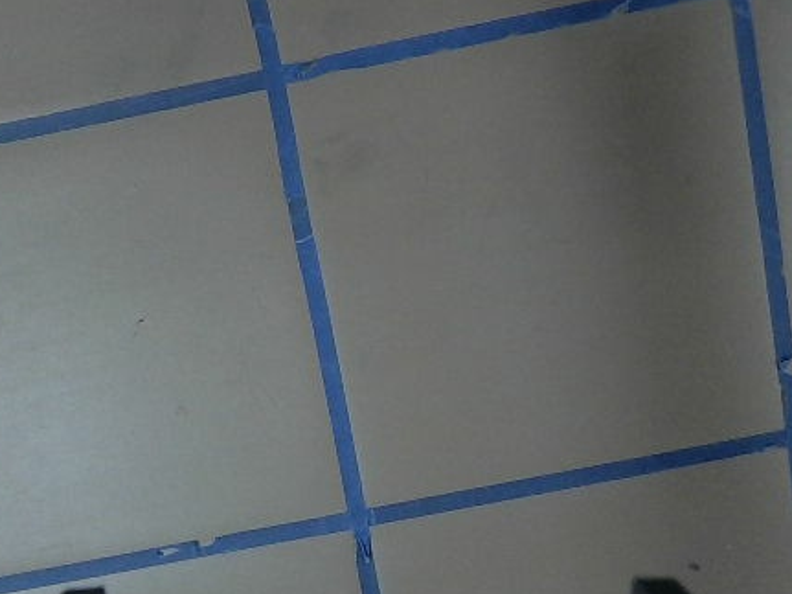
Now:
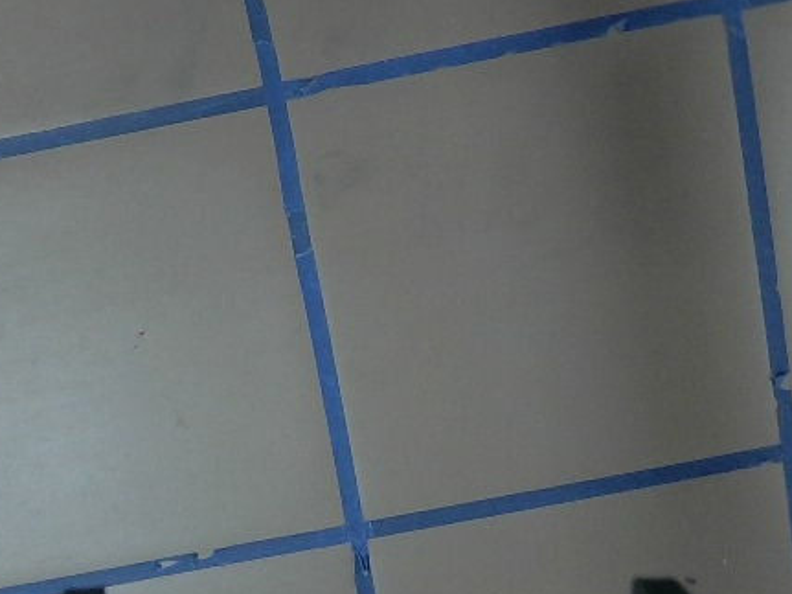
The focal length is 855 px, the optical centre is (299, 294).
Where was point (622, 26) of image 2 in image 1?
[626, 7]
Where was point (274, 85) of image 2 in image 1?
[274, 69]
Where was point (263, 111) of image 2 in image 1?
[263, 95]
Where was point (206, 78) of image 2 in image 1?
[205, 61]
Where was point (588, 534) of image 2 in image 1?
[592, 520]
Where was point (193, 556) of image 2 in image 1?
[195, 543]
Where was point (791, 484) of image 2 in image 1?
out of view
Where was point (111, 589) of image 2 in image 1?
[112, 581]
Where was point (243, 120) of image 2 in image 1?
[243, 104]
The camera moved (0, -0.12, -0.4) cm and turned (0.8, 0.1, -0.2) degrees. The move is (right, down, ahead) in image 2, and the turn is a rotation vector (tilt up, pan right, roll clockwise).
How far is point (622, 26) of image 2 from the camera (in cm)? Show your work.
Same point in image 1: (626, 7)
Lens distortion: small
Corrected for the turn = (626, 7) rotated by (-0.8, -0.1, 0.2) degrees = (624, 22)
Parallax in y = 22 − 26 = -4 px, too small to triangulate
Estimated depth ≈ 43.8 cm
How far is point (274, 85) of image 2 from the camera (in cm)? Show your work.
Same point in image 1: (274, 69)
Lens distortion: small
Corrected for the turn = (274, 69) rotated by (-0.8, -0.1, 0.2) degrees = (273, 82)
Parallax in y = 82 − 85 = -3 px, too small to triangulate
Estimated depth ≈ 44.4 cm
